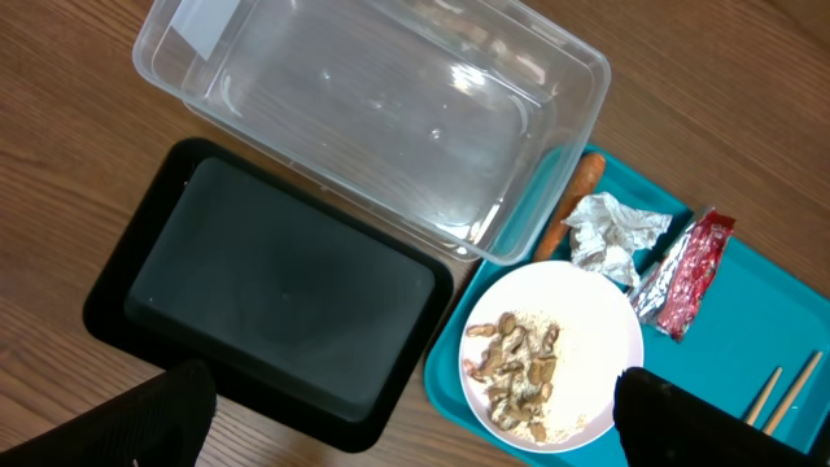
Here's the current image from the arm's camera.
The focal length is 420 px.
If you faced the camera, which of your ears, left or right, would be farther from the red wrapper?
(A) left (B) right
B
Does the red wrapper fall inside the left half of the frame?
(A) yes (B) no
B
